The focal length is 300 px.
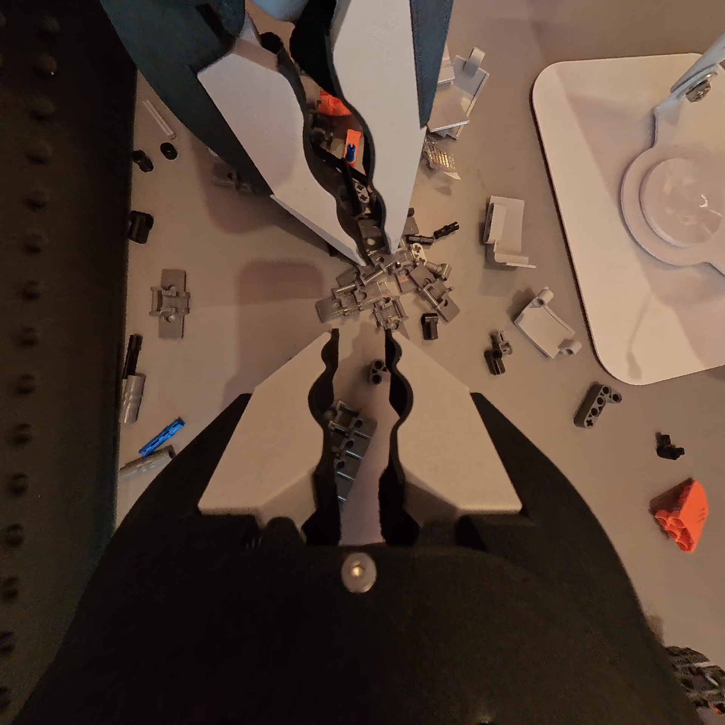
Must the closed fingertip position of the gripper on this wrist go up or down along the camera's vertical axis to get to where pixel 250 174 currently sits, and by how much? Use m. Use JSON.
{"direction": "up", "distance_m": 0.057}

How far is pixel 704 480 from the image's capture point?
202 mm

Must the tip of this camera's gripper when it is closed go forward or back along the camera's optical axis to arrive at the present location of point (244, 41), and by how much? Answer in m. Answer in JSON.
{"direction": "back", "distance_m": 0.061}

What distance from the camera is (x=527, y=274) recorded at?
198 mm

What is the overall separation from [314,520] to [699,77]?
0.361 metres

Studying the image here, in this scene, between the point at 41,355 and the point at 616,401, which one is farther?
the point at 616,401

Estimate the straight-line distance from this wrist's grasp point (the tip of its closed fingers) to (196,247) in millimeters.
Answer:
109

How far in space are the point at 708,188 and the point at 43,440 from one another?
414mm

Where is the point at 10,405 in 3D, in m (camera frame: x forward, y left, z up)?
(0.135, 0.156, -0.019)

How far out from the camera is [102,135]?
6.10 inches

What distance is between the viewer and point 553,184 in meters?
0.203

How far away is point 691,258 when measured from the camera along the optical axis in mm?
206

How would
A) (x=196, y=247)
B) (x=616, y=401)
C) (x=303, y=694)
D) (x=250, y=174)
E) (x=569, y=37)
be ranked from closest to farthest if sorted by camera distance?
(x=303, y=694), (x=250, y=174), (x=196, y=247), (x=616, y=401), (x=569, y=37)

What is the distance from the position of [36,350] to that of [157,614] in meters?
0.157

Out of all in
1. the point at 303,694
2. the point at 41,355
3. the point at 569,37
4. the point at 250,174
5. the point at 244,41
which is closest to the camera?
the point at 303,694

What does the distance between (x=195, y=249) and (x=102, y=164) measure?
0.181 feet

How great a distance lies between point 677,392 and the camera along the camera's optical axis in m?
0.205

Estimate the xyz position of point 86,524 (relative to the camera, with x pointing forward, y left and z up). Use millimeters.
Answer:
(142, 129, -76)

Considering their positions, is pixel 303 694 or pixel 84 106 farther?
pixel 84 106

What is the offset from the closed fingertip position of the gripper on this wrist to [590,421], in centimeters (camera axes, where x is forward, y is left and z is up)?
(3.5, -14.0, -5.2)

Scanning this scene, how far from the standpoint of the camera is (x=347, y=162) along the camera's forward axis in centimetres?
18.0

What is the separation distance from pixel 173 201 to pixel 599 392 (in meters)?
0.278

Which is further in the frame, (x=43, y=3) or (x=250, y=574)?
(x=43, y=3)

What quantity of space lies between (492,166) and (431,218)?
0.058 metres

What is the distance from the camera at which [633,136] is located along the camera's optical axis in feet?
0.700

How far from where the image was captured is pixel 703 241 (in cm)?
20.3

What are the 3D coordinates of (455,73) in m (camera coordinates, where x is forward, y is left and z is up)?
(0.193, -0.059, 0.183)
